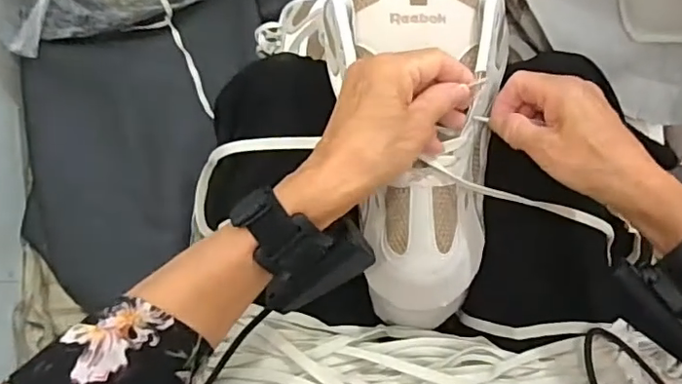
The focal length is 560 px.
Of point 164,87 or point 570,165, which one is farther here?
point 164,87

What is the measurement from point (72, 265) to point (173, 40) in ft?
1.06

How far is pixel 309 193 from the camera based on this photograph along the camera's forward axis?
1.007 feet

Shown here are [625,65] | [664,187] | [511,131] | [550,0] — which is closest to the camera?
[664,187]

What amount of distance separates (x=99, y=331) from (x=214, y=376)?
0.14m

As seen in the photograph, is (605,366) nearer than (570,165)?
No

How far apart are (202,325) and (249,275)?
35mm

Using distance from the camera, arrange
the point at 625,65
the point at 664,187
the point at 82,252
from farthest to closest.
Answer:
the point at 82,252 > the point at 625,65 > the point at 664,187

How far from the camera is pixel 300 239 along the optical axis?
0.31 metres

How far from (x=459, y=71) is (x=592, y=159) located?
0.10 meters

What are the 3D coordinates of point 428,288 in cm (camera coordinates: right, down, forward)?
(6.2, 6.8, 38.9)

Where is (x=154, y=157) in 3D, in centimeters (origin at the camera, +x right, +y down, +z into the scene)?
(-24.6, -4.6, 78.4)

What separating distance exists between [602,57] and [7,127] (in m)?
0.76

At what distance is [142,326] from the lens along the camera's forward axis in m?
0.29

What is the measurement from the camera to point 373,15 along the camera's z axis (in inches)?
15.11

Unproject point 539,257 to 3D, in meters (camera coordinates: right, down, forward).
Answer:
(0.162, 0.054, 0.443)

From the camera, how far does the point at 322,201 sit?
12.18 inches

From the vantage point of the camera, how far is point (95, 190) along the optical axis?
77.1cm

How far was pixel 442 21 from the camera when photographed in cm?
37.8

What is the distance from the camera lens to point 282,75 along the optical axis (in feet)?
1.52

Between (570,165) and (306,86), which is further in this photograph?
(306,86)

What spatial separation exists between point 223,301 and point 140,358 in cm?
4.7

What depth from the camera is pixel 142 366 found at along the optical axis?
28.8cm
